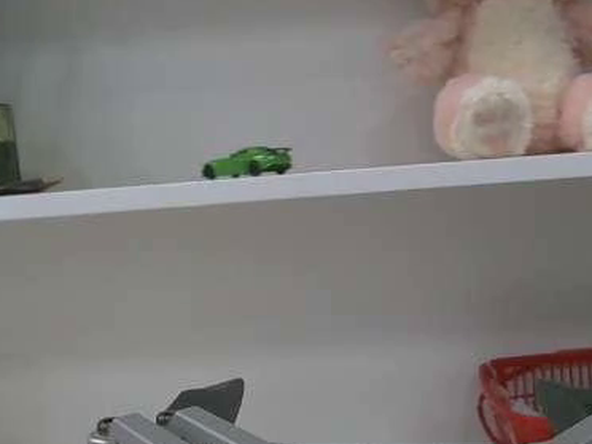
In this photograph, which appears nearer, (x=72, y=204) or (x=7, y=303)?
(x=72, y=204)

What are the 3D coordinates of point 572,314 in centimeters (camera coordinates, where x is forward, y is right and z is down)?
(69.4, 31.9, 10.7)

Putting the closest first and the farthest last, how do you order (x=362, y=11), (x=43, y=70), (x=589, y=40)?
(x=589, y=40) < (x=362, y=11) < (x=43, y=70)

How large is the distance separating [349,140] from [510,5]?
0.738 feet

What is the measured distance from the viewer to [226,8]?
70.5 cm

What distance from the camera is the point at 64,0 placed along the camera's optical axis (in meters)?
0.72

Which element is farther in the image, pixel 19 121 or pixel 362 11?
pixel 19 121

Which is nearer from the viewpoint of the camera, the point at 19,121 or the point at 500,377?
the point at 500,377

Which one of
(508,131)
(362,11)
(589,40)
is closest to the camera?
(508,131)

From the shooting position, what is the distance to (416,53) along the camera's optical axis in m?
0.56

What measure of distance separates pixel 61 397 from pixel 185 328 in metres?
0.17

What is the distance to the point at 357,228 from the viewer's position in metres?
0.71

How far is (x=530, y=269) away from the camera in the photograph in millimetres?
696

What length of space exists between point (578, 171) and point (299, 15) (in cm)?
37.0

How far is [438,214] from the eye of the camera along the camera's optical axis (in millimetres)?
702

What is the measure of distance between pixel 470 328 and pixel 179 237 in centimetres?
35.1

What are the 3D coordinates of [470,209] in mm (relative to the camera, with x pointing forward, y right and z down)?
(697, 198, -14)

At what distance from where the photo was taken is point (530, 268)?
2.281 ft

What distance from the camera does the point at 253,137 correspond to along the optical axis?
71.5 centimetres

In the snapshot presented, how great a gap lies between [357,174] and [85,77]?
402mm

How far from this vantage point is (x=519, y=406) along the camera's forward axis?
2.232 feet

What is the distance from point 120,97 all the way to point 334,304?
33.5cm

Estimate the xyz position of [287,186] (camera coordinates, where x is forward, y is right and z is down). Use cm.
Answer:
(47.7, -0.6, -2.6)
